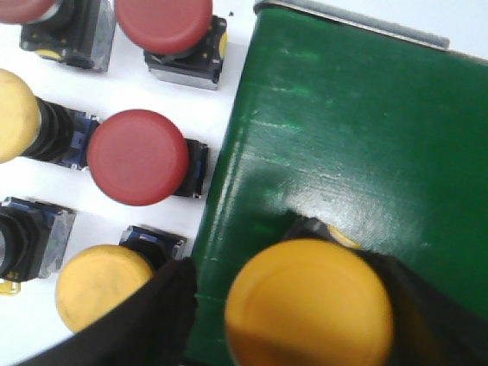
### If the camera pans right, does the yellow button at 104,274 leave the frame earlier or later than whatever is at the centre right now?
Earlier.

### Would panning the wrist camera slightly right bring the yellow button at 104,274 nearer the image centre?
No.

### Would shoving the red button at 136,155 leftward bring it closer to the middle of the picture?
No.

